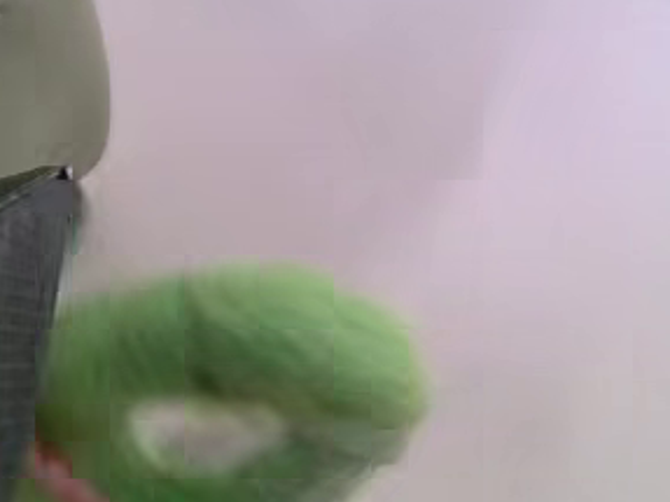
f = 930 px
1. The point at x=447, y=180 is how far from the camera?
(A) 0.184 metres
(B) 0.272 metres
A
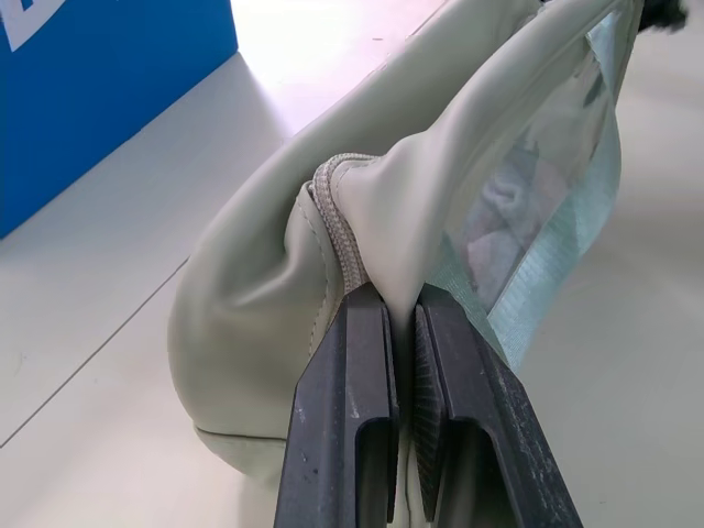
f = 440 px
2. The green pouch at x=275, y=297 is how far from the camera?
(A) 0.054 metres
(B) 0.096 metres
B
